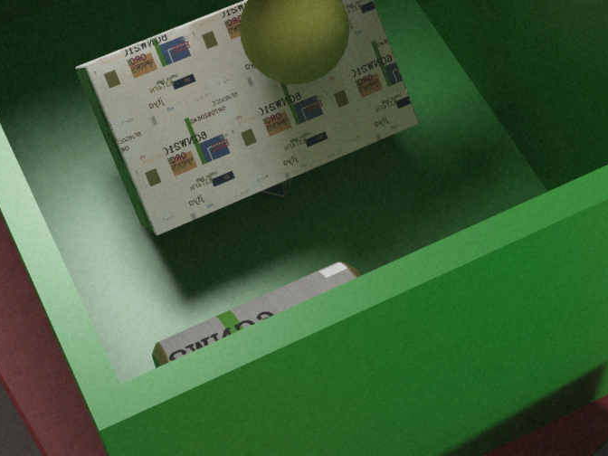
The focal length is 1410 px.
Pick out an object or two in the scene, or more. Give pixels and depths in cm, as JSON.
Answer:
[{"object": "box", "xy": [233, 116], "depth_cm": 75.8}, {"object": "ball", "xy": [294, 37], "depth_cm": 70.5}]

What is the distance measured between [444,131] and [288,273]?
0.132m

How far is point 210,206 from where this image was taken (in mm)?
760

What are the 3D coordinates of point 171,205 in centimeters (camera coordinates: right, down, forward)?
(-7.0, -1.2, 75.4)

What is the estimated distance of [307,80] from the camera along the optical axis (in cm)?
72.6

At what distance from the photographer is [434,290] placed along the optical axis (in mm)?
546

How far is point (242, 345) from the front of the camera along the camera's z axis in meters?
0.525

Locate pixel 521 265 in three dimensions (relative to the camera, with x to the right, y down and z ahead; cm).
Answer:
(8.7, 1.5, 56.4)

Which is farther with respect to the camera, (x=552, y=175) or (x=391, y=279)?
(x=552, y=175)

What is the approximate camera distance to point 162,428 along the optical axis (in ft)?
1.746

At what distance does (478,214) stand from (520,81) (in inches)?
3.14

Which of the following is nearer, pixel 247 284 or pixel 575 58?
pixel 575 58

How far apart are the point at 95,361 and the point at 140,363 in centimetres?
24.2

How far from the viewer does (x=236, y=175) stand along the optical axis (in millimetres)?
762

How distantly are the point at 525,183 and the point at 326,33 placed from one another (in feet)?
0.564

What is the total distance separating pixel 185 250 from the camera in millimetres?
800

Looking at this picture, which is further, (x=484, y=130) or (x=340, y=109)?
(x=484, y=130)

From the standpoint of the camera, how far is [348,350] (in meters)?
0.553
